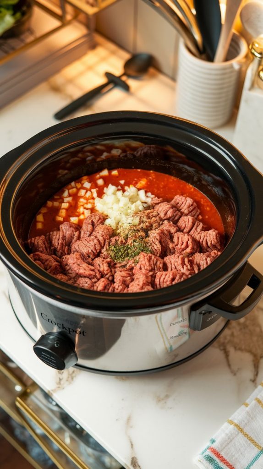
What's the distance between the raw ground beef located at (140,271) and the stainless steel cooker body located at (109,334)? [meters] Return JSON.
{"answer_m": 0.10}
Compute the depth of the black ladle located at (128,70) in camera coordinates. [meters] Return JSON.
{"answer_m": 1.55}
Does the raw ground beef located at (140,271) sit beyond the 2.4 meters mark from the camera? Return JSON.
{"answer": false}
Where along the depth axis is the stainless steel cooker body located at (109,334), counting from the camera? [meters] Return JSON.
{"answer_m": 1.08}
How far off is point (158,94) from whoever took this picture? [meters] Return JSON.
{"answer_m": 1.54}
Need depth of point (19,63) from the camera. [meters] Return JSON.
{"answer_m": 1.51}
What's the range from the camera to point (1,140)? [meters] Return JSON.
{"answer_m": 1.45}
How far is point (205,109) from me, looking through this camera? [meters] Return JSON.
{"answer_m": 1.44}
